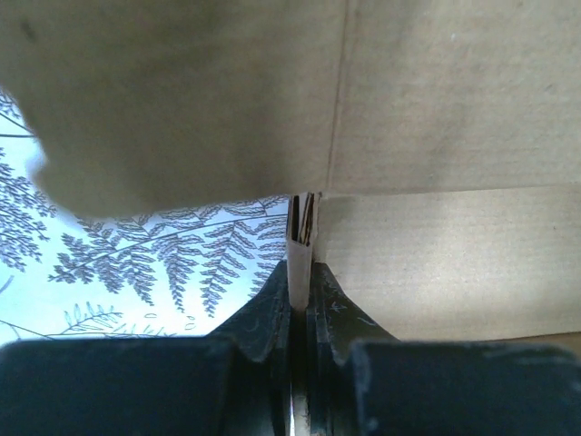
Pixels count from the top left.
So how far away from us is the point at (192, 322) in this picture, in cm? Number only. 16.9
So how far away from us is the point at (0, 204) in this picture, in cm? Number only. 14.7
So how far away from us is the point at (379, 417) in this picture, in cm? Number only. 2.9
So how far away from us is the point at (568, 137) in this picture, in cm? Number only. 9.4
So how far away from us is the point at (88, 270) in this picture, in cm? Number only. 15.8
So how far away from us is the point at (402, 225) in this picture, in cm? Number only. 14.8
